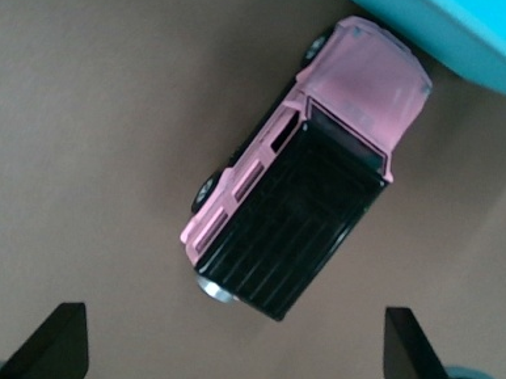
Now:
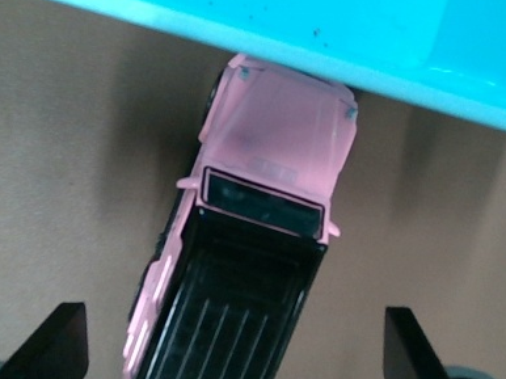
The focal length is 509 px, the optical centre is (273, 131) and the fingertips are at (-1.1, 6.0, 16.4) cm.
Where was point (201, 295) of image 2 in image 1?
[283, 191]
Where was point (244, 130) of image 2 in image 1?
[343, 77]
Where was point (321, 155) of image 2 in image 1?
[395, 114]
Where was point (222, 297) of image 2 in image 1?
[298, 197]
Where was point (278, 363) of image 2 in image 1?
[316, 272]
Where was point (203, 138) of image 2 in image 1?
[304, 76]
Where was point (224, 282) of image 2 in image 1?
[305, 186]
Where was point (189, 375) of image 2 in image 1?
[255, 253]
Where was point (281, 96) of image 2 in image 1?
[378, 59]
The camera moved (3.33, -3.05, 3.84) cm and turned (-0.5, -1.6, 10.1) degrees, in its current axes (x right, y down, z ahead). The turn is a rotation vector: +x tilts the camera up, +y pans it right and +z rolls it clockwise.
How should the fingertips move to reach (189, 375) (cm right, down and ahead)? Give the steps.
In image 1: (255, 253)
Lens distortion: small
Corrected for the turn = (255, 253) rotated by (0.5, 1.6, -10.1) degrees = (290, 248)
Disparity in y = 248 - 375 = -127 px
Pixels from centre = 248 - 131 = 117 px
Depth = (focal length * move down - pixels from centre * move ahead) / disparity = (509 * (-3.05) - 117 * 3.84) / (-127) = (-1552.45 - 449.28) / (-127) = -2001.73 / (-127) = 15.8 cm
Right of the camera = (x - centre x) * depth / focal length = (189 - 273) * 15.8 / 509 = -2.6 cm
Down from the camera = (y - centre y) * depth / focal length = (375 - 131) * 15.8 / 509 = 7.6 cm
From the fingertips = (right, down, depth) - fingertips = (-2.6, 7.6, 15.8) - (-1.1, 6.0, 16.4) = (-1.5, 1.6, -0.6) cm
Would the fingertips close on that exact spot? maybe
